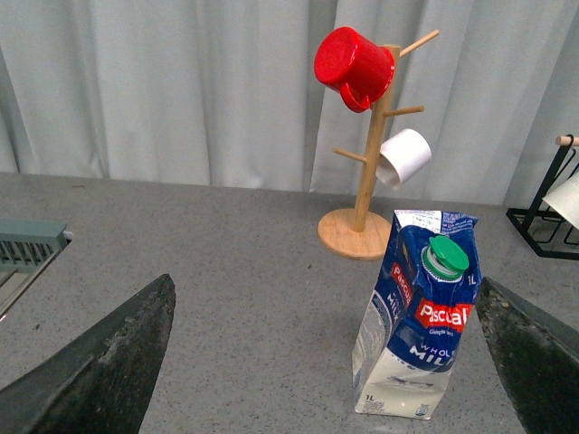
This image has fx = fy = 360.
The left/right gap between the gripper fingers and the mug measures 6.0 centimetres to the right.
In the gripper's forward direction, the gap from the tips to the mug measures 34.6 centimetres.
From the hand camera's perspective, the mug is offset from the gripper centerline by 1.9 centimetres up.
